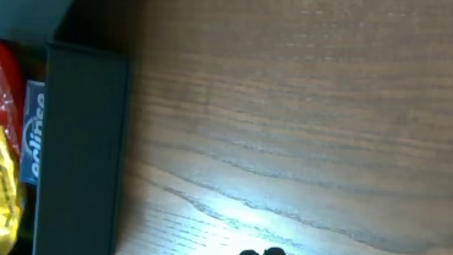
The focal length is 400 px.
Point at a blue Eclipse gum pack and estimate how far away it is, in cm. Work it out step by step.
Location: (34, 87)
Edges: (28, 182), (35, 81)
Size in pixels = √((35 - 28)² + (182 - 81)²) = 101 px
Physical size ≈ 7.7 cm
Distance = focal length · physical size / size in pixels = 400 · 7.7 / 101 = 30.5 cm
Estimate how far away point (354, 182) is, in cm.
26.9
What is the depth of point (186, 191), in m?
0.320
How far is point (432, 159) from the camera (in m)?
0.250
